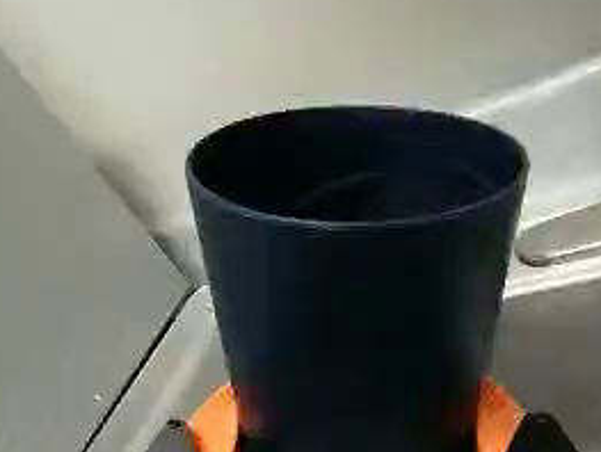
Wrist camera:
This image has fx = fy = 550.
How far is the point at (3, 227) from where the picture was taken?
around 44.8 centimetres
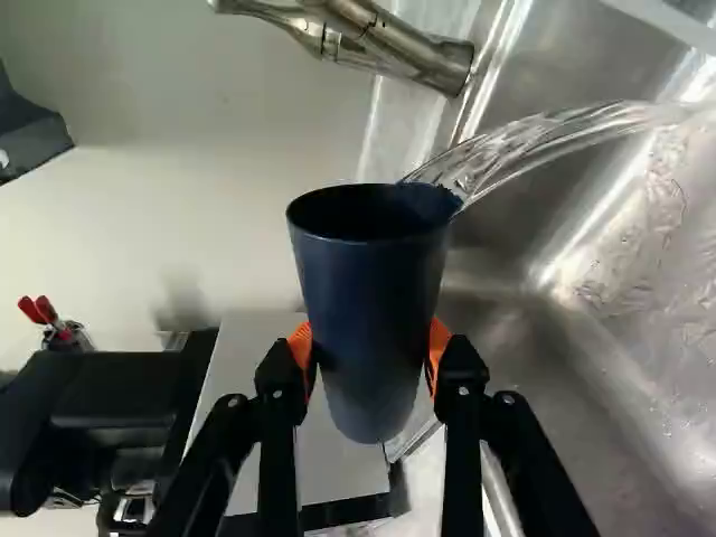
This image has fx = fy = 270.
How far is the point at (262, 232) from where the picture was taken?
around 52.8 centimetres
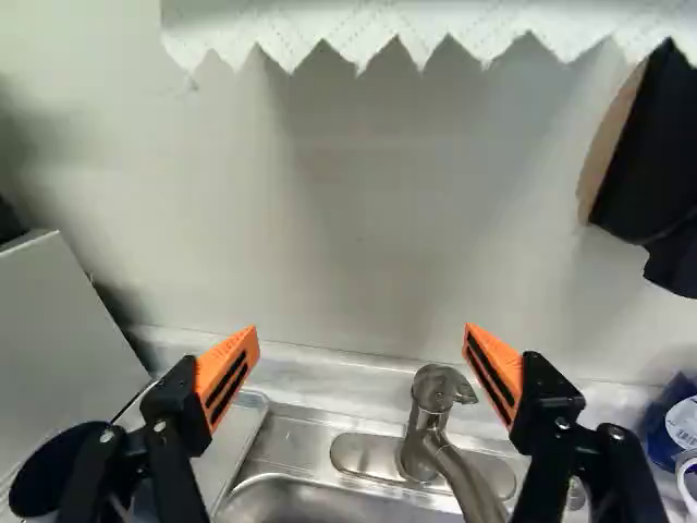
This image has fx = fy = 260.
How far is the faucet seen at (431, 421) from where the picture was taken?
around 29.0 centimetres
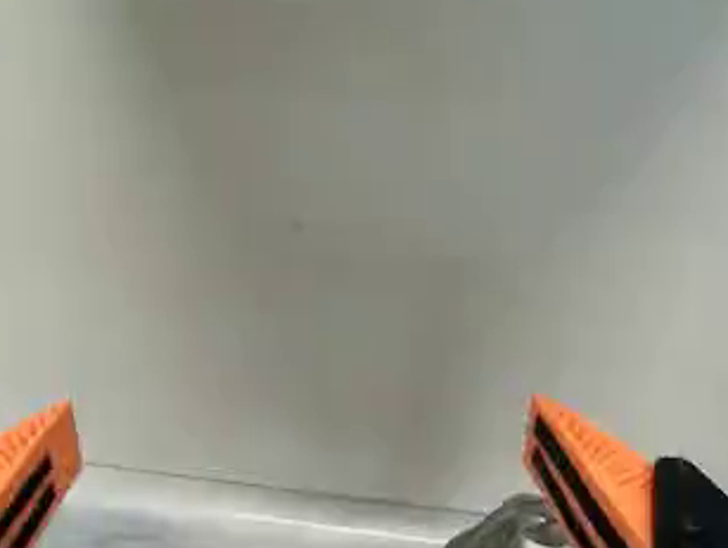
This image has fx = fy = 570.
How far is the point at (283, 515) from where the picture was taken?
around 38.3 centimetres
